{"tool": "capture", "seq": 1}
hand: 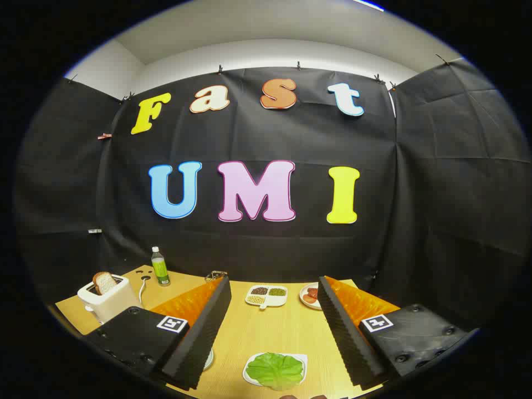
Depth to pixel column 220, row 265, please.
Pixel column 220, row 265 lies at roughly 84.7 cm from the camera.
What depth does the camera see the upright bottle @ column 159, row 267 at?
The z-distance from the camera to the upright bottle @ column 159, row 267 is 65.8 cm.
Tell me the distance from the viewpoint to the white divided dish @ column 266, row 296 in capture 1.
The white divided dish @ column 266, row 296 in capture 1 lies at roughly 60.6 cm from the camera.
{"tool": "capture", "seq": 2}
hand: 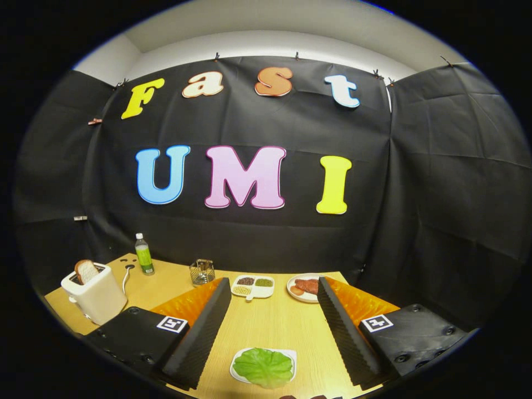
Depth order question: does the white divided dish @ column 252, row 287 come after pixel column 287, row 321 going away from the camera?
Yes.
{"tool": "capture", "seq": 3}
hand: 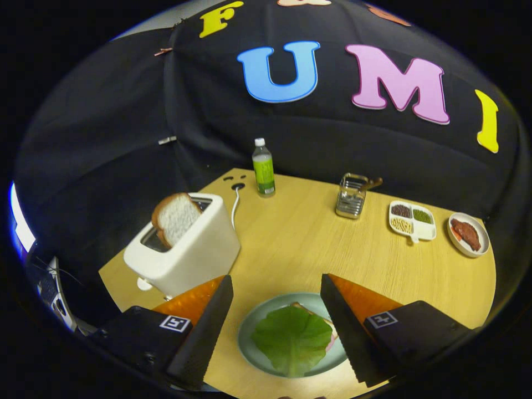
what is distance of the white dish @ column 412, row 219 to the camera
Looking through the camera, the white dish @ column 412, row 219 is about 38.9 cm away.
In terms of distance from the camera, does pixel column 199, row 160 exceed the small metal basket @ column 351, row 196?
Yes.
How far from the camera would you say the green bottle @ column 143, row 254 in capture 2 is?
The z-distance from the camera to the green bottle @ column 143, row 254 in capture 2 is 61.2 cm.
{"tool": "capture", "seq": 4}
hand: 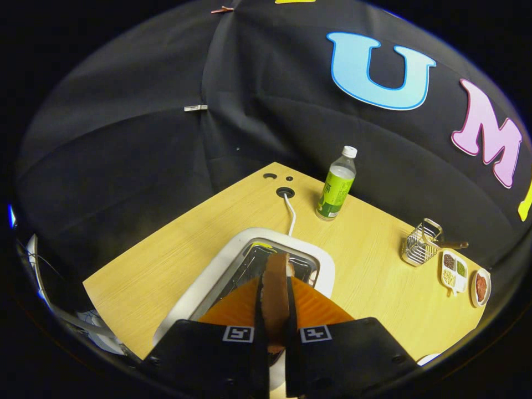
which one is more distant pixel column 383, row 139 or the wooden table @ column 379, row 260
Of the pair pixel column 383, row 139 and the wooden table @ column 379, row 260, the one farther out is pixel column 383, row 139.
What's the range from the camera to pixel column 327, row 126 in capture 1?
From where the picture was taken, pixel column 327, row 126 in capture 1 is about 83.3 cm away.
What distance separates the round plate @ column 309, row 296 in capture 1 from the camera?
Judging by eye, the round plate @ column 309, row 296 in capture 1 is 58.4 cm from the camera.
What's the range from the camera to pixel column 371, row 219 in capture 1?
In camera coordinates, pixel column 371, row 219 in capture 1 has a depth of 82.2 cm.
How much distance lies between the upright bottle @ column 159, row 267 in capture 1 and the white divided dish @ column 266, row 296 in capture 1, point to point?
The white divided dish @ column 266, row 296 in capture 1 lies at a distance from the upright bottle @ column 159, row 267 in capture 1 of about 48.9 cm.
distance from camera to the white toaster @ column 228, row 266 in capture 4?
From where the picture was taken, the white toaster @ column 228, row 266 in capture 4 is about 16.6 cm away.
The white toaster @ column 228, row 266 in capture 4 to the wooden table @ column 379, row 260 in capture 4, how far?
In the real scene, the white toaster @ column 228, row 266 in capture 4 and the wooden table @ column 379, row 260 in capture 4 are separated by 36.8 cm, point to point.
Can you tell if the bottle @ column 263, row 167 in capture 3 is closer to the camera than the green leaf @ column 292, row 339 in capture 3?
No.
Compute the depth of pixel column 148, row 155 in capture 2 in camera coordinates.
The depth of pixel column 148, row 155 in capture 2 is 78.8 cm.
